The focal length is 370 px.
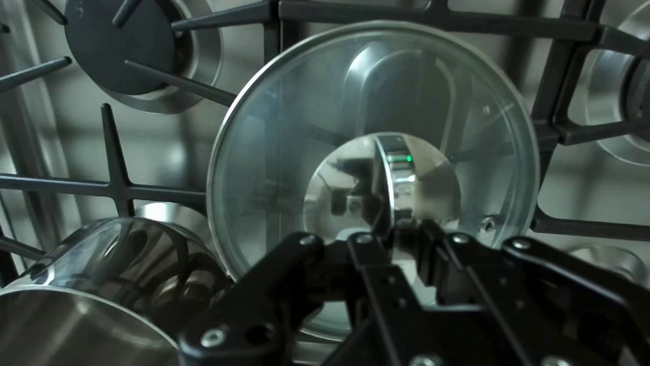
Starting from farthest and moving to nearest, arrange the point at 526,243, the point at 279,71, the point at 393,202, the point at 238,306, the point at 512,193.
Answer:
the point at 512,193 → the point at 279,71 → the point at 393,202 → the point at 526,243 → the point at 238,306

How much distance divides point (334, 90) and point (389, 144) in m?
0.04

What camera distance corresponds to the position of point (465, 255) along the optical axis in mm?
118

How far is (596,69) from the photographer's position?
319 mm

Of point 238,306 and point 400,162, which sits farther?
point 400,162

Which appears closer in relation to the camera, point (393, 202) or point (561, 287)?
point (561, 287)

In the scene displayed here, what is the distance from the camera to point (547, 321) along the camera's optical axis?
80 mm

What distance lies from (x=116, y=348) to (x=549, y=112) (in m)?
0.43

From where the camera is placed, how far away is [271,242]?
0.21 metres

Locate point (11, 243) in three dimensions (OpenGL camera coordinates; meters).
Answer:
(-0.293, -0.054, -0.346)

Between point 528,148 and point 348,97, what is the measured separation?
10.0 centimetres

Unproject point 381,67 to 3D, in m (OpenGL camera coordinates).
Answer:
(0.027, 0.059, -0.187)

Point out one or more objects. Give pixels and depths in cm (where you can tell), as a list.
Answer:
- round glass lid (372,173)
- pot (127,259): 26.8 cm

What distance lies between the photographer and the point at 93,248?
273 mm

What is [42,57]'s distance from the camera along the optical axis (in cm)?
33.4

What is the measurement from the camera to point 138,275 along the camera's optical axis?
0.849 feet

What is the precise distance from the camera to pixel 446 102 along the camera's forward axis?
7.76 inches
